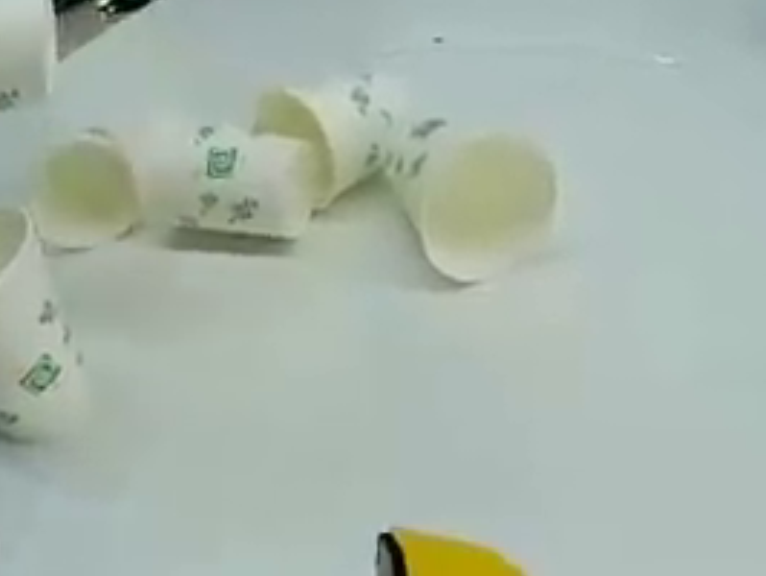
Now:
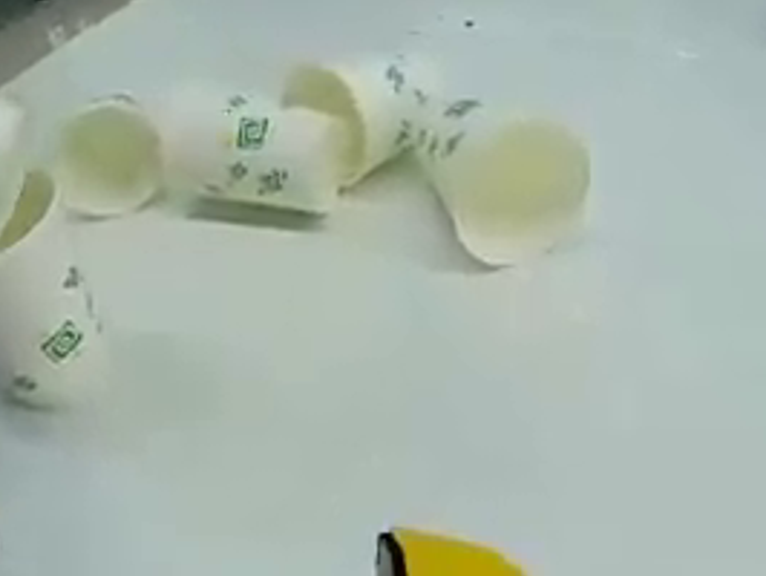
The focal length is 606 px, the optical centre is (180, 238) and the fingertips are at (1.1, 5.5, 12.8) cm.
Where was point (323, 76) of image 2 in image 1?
[289, 102]
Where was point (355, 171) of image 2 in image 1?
[326, 194]
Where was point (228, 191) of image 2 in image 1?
[201, 220]
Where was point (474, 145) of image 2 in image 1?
[439, 164]
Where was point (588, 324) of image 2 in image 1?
[561, 335]
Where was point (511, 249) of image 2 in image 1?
[481, 264]
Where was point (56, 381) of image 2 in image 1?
[36, 414]
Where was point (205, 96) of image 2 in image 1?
[177, 127]
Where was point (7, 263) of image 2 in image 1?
out of view
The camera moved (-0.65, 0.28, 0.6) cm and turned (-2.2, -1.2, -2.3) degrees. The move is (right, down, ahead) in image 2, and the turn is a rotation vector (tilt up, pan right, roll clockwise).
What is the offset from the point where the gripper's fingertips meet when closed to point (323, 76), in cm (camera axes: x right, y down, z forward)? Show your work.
In image 1: (289, 102)
Lens distortion: too large to triangulate
Depth ≈ 31.5 cm
Right of the camera ≈ 7.8 cm
Down from the camera ≈ -8.8 cm
From the fingertips = (right, down, depth) - fingertips = (7.8, -8.8, 31.5) - (1.1, 5.5, 12.8) = (6.7, -14.3, 18.7) cm
Between the fingers? no
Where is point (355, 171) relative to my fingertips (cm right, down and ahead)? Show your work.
In image 1: (326, 194)
Lens distortion: too large to triangulate
Depth ≈ 31.6 cm
Right of the camera ≈ 9.4 cm
Down from the camera ≈ -3.6 cm
From the fingertips = (right, down, depth) - fingertips = (9.4, -3.6, 31.6) - (1.1, 5.5, 12.8) = (8.3, -9.1, 18.8) cm
Between the fingers? no
